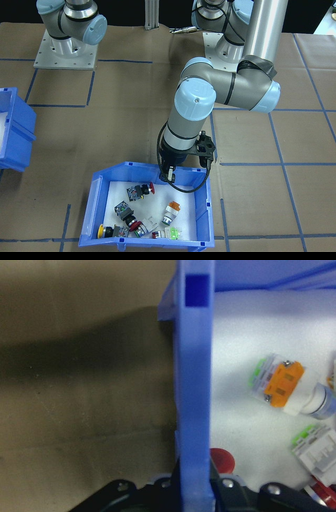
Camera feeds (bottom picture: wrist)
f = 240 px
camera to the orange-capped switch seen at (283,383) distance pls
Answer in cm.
The depth is 23.5 centimeters.
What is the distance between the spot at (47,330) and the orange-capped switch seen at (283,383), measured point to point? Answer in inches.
Around 8.9 inches, point to point.
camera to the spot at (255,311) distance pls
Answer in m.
Its depth is about 0.233 meters.
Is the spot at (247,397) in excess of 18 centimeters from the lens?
yes
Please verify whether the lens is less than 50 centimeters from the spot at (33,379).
yes
